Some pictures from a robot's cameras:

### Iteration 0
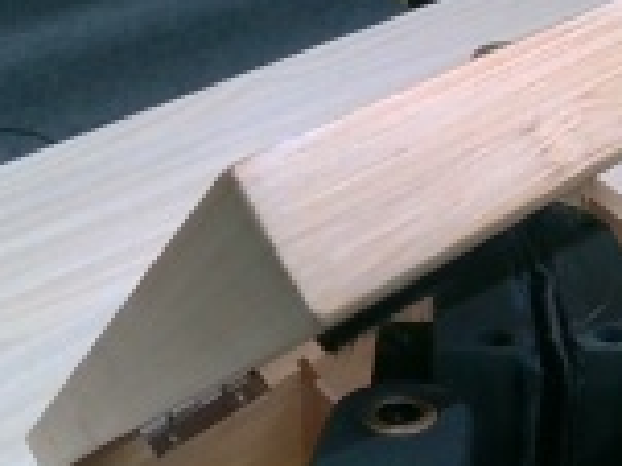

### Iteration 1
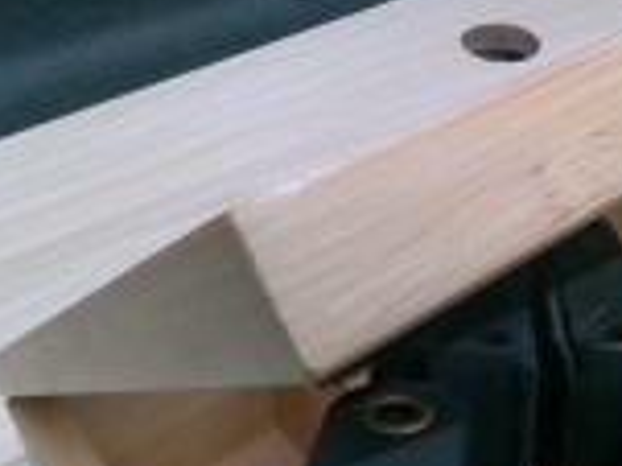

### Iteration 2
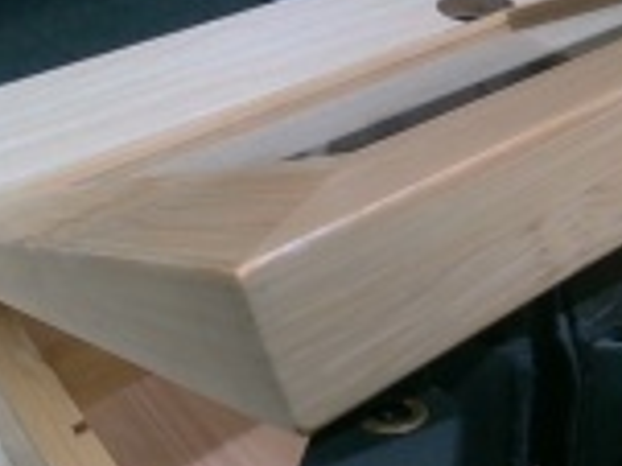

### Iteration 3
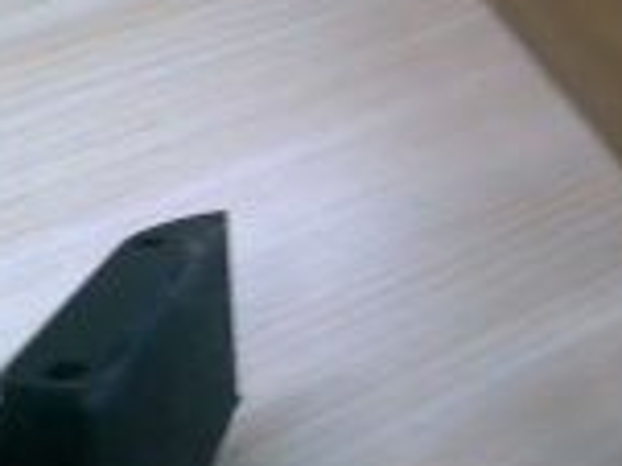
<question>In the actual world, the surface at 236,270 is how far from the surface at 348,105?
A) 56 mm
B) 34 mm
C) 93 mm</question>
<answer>B</answer>
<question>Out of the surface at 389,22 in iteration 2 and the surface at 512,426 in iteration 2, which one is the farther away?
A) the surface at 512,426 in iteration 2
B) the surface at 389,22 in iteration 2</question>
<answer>B</answer>
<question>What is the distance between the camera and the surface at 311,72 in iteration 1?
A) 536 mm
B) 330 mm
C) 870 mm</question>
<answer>A</answer>
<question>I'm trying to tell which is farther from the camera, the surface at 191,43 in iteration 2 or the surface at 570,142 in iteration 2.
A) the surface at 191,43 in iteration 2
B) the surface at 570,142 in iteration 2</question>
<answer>A</answer>
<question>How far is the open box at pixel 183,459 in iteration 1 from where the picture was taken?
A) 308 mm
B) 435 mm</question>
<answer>A</answer>
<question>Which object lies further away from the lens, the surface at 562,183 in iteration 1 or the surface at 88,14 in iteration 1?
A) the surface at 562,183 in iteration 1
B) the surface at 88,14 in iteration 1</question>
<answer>B</answer>
